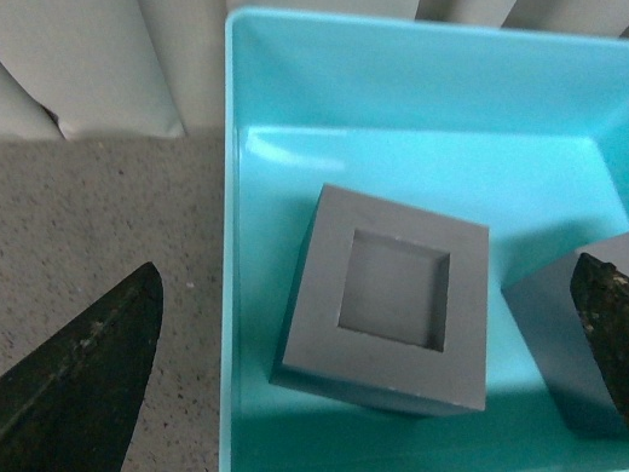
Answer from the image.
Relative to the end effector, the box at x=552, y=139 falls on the right.
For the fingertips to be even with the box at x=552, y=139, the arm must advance 29.0 centimeters.
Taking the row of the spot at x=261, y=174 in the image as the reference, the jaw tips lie below it.
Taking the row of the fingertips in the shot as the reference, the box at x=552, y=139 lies above it.
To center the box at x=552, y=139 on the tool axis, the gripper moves 18.8 centimeters to the right and 9.9 centimeters down.
